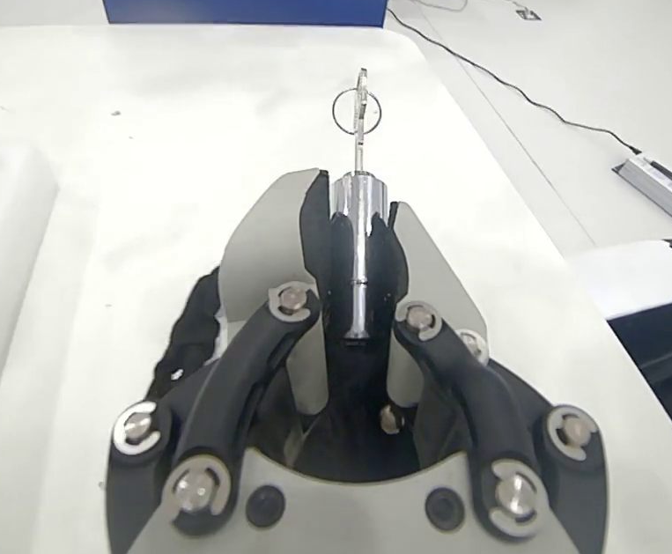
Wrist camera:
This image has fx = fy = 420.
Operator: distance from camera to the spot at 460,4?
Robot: 208.7 centimetres
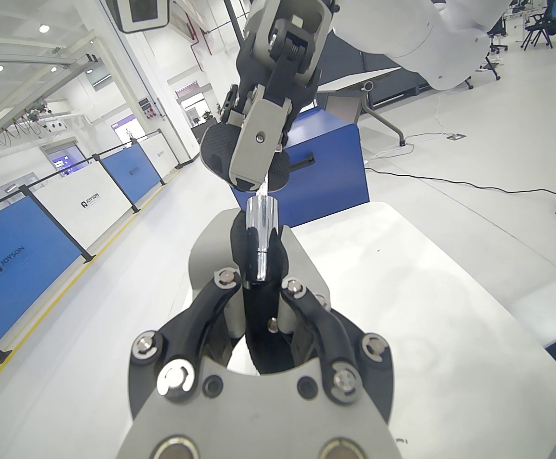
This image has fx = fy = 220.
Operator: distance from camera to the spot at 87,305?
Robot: 188.2 centimetres
